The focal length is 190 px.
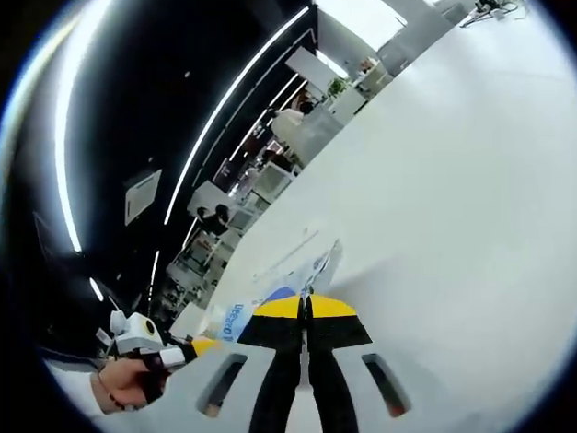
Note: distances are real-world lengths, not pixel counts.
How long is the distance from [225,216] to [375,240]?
3.036 m

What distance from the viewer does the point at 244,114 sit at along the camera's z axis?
4.998m

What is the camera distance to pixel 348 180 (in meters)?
0.390

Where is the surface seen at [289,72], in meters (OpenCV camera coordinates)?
(-0.042, -4.201, 4.578)

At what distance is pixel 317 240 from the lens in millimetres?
335

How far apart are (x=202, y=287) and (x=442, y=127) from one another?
17.658 ft

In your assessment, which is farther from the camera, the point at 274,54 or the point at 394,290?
the point at 274,54

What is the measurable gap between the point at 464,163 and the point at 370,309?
18.1cm

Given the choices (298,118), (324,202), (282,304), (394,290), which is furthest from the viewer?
(298,118)

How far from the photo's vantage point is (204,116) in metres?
3.229

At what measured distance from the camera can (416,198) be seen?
0.186 metres

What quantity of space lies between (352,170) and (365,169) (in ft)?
0.171

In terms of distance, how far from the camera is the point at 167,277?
4721mm

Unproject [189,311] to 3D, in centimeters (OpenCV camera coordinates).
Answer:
(-115.2, 109.8, 183.6)

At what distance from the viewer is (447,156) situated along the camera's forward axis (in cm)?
16.7

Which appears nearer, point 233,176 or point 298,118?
point 298,118

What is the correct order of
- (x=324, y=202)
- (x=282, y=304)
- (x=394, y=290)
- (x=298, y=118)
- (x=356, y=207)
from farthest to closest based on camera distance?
1. (x=298, y=118)
2. (x=324, y=202)
3. (x=356, y=207)
4. (x=394, y=290)
5. (x=282, y=304)

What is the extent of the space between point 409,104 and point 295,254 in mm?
432

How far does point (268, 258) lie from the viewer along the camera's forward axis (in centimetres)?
50.8

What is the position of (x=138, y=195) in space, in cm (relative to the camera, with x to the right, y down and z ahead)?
(-264.1, -32.3, 265.9)

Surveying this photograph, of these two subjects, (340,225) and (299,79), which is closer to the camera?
(340,225)

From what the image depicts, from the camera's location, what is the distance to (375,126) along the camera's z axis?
44.4cm

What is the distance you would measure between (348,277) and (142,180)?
12.310 ft
